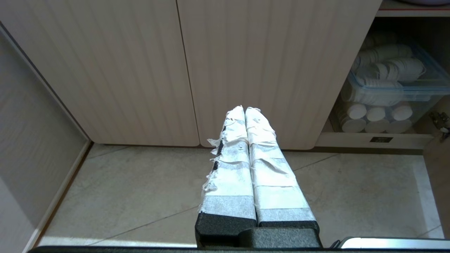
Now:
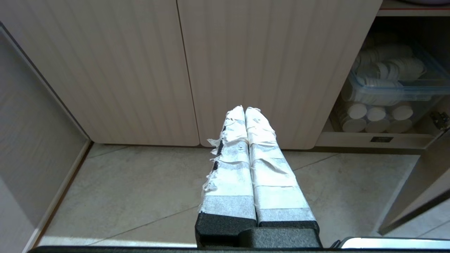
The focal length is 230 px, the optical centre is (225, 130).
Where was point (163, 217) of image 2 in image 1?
[163, 217]
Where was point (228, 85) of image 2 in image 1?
[228, 85]
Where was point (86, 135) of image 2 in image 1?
[86, 135]
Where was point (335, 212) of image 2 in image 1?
[335, 212]
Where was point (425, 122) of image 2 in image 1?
[425, 123]
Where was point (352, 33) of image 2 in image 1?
[352, 33]
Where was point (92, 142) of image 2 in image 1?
[92, 143]
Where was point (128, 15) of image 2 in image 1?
[129, 16]
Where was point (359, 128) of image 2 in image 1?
[359, 129]
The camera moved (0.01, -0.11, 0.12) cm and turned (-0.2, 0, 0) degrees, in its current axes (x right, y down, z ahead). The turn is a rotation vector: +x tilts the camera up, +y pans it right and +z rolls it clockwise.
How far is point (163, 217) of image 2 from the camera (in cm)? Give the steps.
Match in image 1: (163, 217)
Lens distortion: small
With the camera's turn undone = (163, 217) rotated by (0.2, 0, 0) degrees = (163, 216)
Parallax in y = 216 − 217 = -1 px, too small to triangulate
Estimated depth ≈ 73.6 cm
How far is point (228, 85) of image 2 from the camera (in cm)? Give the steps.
Match in image 1: (228, 85)
Lens distortion: small
With the camera's turn undone = (228, 85) rotated by (0.2, 0, 0) degrees = (228, 84)
Parallax in y = 84 − 85 = -1 px, too small to triangulate
Estimated depth ≈ 63.5 cm
